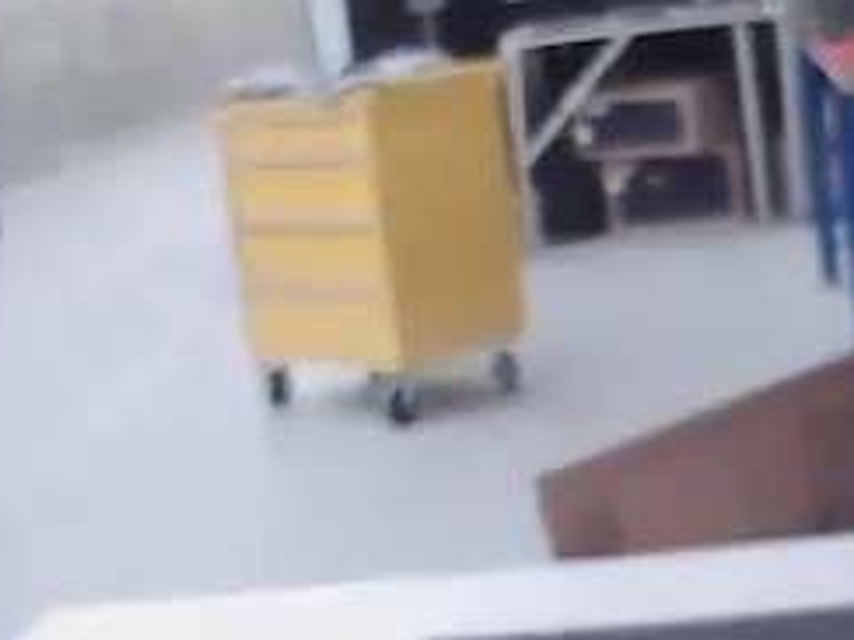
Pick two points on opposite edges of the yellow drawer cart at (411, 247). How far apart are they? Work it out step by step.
Real size: about 76.4 cm
Endpoints: (241, 274), (514, 231)
Size in pixels = sqrt((514 - 241)^2 + (274 - 231)^2) = 276 px
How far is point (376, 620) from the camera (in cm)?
108.2
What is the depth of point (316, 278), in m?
5.074
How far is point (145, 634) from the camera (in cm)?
109.5
